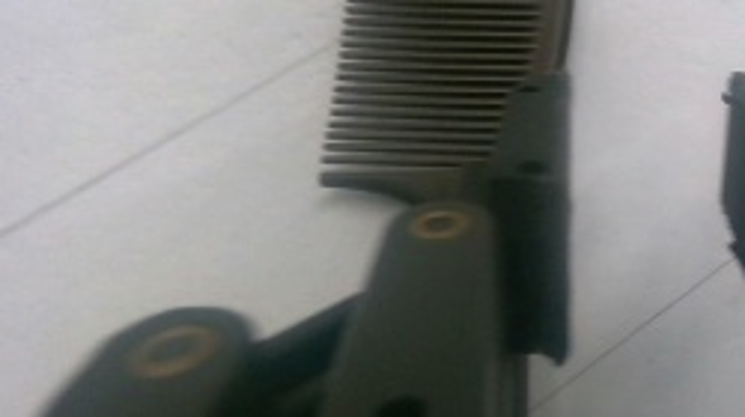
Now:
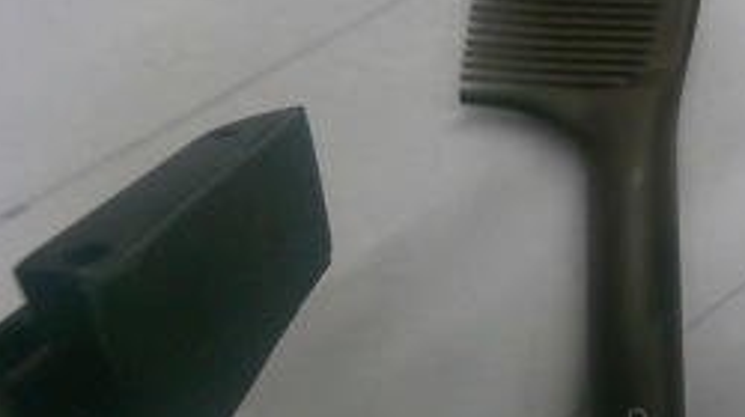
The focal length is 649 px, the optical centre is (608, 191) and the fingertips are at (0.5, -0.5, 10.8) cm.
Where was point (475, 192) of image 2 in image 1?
[338, 269]
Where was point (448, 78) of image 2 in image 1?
[315, 158]
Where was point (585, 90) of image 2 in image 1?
[443, 169]
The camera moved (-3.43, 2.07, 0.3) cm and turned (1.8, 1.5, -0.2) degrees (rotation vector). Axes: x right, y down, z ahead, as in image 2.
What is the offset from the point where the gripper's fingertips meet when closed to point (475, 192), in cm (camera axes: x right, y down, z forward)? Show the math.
In image 1: (338, 269)
Lens distortion: small
With the camera's turn undone = (338, 269) rotated by (-1.8, -1.5, 0.2) degrees = (316, 290)
Shift in x = 316 - 475 = -159 px
Pixels from centre = 316 - 608 = -292 px
Depth = (focal length * move right - pixels from centre * move ahead) / shift = (649 * (-3.43) - (-292) * 0.3) / (-159) = (-2226.07 - (-87.6)) / (-159) = -2138.47 / (-159) = 13.4 cm
Right of the camera = (x - centre x) * depth / focal length = (475 - 608) * 13.4 / 649 = -2.7 cm
Down from the camera = (y - centre y) * depth / focal length = (192 - 191) * 13.4 / 649 = 0.0 cm
From the fingertips = (right, down, depth) - fingertips = (-2.7, 0.0, 13.4) - (0.5, -0.5, 10.8) = (-3.2, 0.5, 2.6) cm
Is that point where the fingertips would close? no
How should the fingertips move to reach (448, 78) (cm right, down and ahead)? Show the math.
In image 1: (315, 158)
Lens distortion: small
With the camera's turn undone = (315, 158) rotated by (-1.8, -1.5, 0.2) degrees = (295, 177)
Shift in x = 295 - 448 = -153 px
Pixels from centre = 295 - 608 = -313 px
Depth = (focal length * move right - pixels from centre * move ahead) / shift = (649 * (-3.43) - (-313) * 0.3) / (-153) = (-2226.07 - (-93.9)) / (-153) = -2132.17 / (-153) = 13.9 cm
Right of the camera = (x - centre x) * depth / focal length = (448 - 608) * 13.9 / 649 = -3.4 cm
Down from the camera = (y - centre y) * depth / focal length = (78 - 191) * 13.9 / 649 = -2.4 cm
From the fingertips = (right, down, depth) - fingertips = (-3.4, -2.4, 13.9) - (0.5, -0.5, 10.8) = (-3.9, -1.9, 3.1) cm
Is that point where the fingertips would close? no
